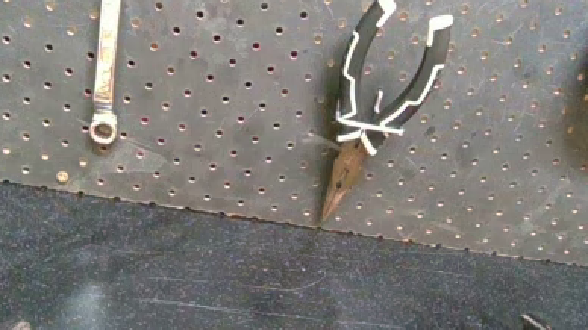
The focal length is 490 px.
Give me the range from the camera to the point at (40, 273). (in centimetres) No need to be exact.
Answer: Looks like 28 centimetres.
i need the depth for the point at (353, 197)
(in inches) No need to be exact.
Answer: Estimated at 15 inches.
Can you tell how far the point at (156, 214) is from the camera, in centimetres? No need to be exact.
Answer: About 36 centimetres.
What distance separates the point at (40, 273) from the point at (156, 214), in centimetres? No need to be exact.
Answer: Looks like 9 centimetres.
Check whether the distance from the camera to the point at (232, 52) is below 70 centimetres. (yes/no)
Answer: yes
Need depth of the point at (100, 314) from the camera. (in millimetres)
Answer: About 271 millimetres from the camera.
